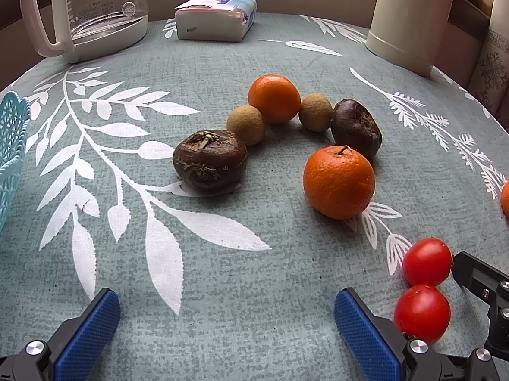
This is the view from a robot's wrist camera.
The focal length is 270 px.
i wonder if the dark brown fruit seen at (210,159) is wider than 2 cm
yep

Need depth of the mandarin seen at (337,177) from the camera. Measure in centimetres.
11.6 cm

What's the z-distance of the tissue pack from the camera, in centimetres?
26.9 cm

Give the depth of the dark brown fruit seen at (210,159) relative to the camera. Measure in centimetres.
13.3 cm

